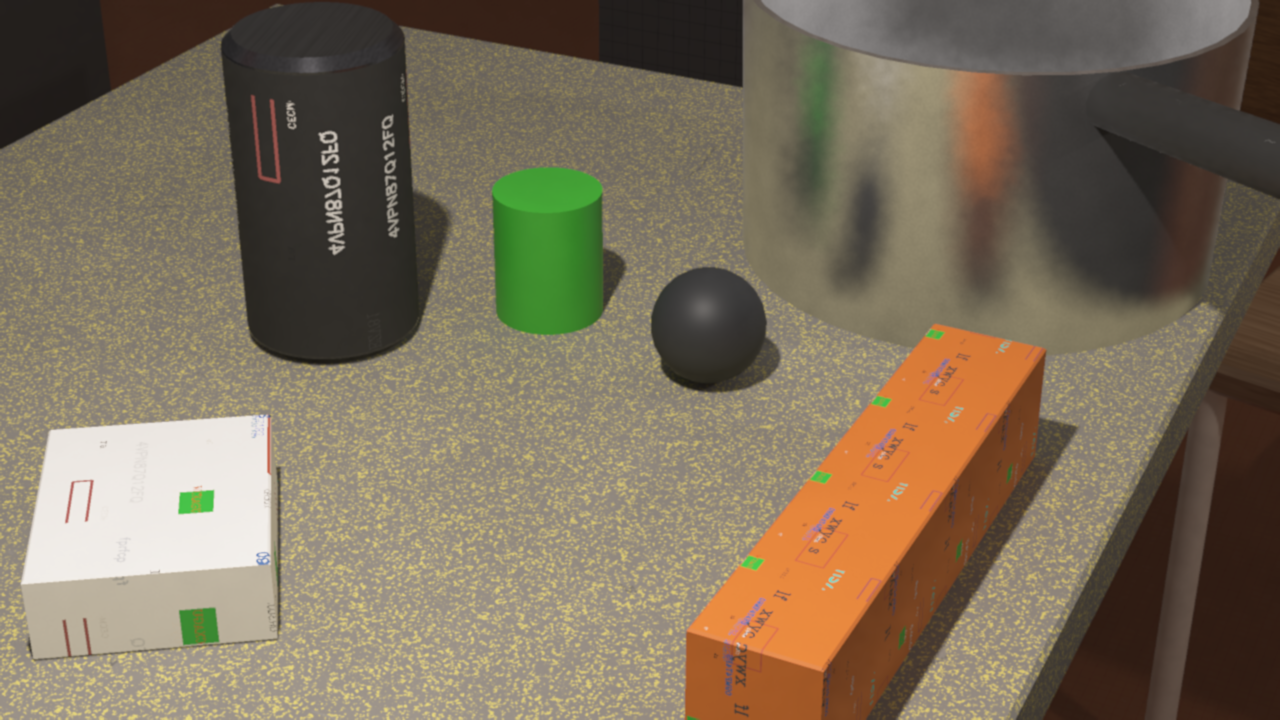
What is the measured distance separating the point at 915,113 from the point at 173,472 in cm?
29.1

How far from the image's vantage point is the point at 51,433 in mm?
693

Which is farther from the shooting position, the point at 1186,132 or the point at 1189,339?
the point at 1189,339

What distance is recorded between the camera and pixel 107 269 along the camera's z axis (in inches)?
34.00

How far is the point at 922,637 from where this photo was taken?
64.6 cm

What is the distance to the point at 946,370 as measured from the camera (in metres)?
0.702

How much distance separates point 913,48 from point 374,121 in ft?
0.960

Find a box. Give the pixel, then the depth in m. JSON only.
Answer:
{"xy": [154, 538], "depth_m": 0.640}

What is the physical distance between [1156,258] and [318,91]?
0.319 m

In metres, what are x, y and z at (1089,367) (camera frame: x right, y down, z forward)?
(0.169, 0.003, 0.795)

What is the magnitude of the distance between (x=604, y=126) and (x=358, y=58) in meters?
0.269

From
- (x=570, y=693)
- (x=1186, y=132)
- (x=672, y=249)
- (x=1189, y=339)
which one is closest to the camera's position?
(x=570, y=693)

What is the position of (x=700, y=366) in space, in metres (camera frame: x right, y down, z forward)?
(0.022, 0.002, 0.763)

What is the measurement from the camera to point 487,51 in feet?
3.557

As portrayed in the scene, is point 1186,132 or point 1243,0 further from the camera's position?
point 1243,0

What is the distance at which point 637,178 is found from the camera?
945 mm

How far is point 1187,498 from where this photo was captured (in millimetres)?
1853

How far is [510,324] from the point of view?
0.820m

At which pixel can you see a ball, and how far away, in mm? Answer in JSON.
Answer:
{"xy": [708, 325], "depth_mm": 756}
